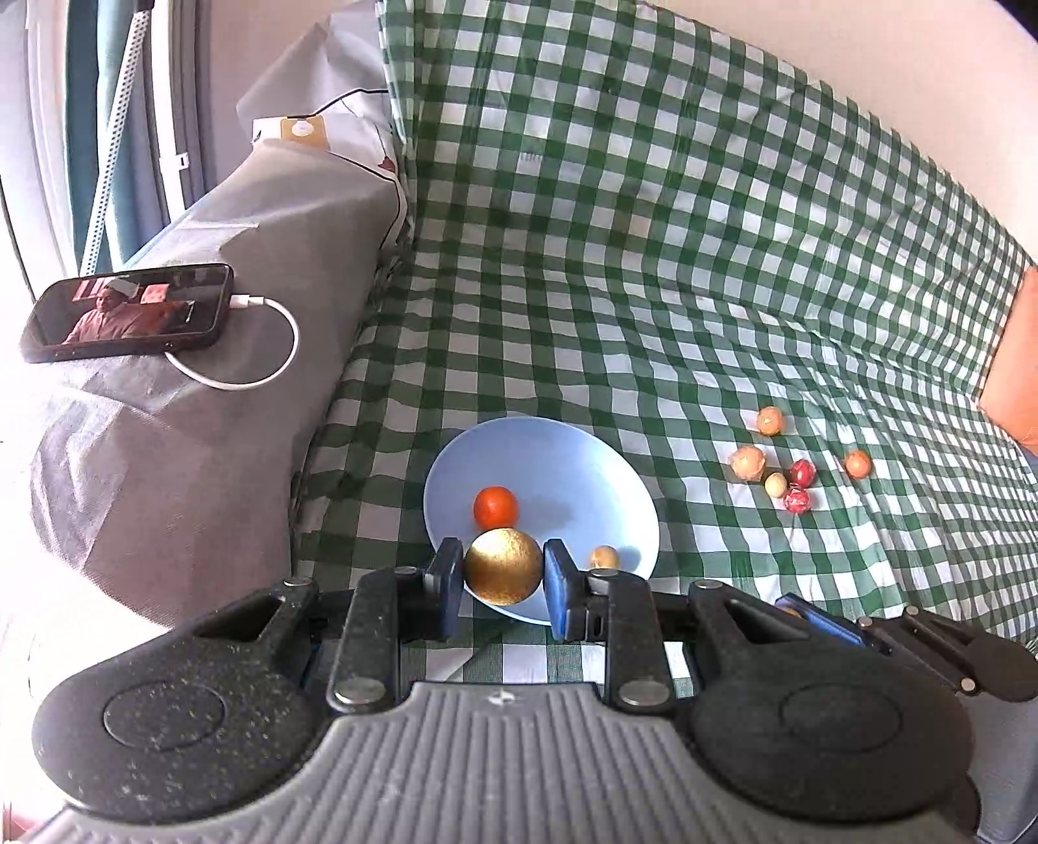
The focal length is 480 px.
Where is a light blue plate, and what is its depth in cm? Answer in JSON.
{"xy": [578, 493], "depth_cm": 42.6}
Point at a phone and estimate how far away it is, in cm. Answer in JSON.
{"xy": [167, 309], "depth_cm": 24.2}
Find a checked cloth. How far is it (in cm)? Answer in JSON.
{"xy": [665, 235], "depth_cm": 67.3}
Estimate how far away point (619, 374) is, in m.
0.553
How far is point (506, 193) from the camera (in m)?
0.628
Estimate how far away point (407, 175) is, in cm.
55.7
